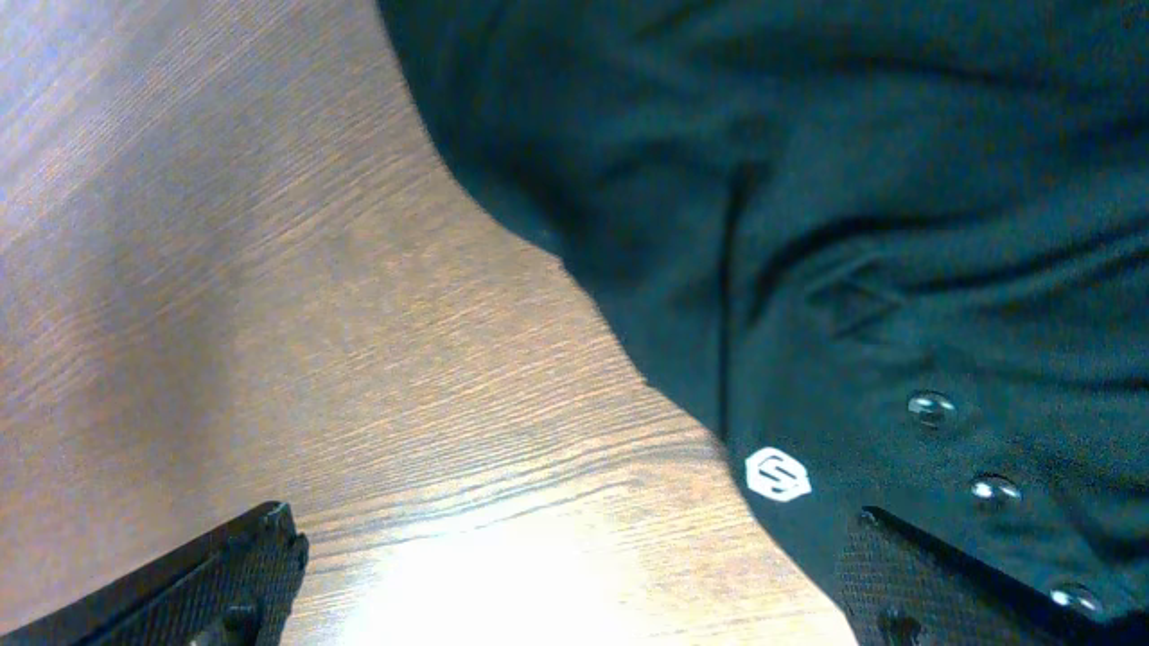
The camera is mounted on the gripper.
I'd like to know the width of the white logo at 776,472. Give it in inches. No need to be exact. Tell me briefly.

I'd say 1in.

